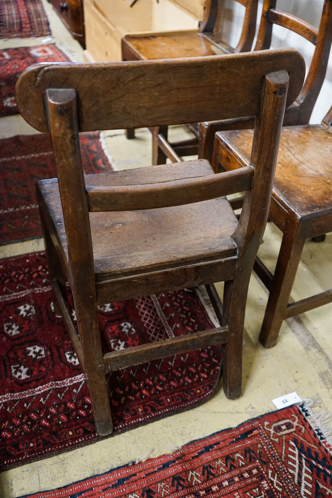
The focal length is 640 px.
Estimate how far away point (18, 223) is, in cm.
209.5
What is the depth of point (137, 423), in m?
1.474
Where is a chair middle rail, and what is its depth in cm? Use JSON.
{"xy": [169, 191], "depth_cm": 107.3}
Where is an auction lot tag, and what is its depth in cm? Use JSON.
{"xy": [286, 400], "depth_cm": 153.2}
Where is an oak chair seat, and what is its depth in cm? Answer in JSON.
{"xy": [149, 226], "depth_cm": 131.9}
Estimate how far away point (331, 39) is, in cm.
163.3
